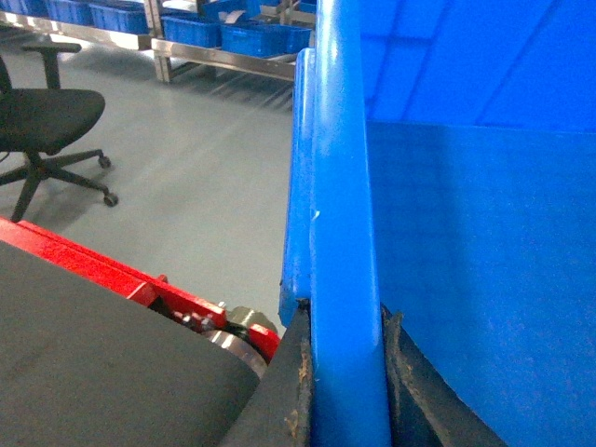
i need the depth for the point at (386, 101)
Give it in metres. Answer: 0.295 m, roughly.
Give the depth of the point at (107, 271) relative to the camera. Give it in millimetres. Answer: Around 436 mm.
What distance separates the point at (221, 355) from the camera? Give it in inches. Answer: 14.1 in, roughly.
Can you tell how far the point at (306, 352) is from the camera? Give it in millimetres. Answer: It's 79 mm away.
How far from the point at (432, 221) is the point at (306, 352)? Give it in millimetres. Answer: I'd say 222 mm.
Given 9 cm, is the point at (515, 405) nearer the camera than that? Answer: No.
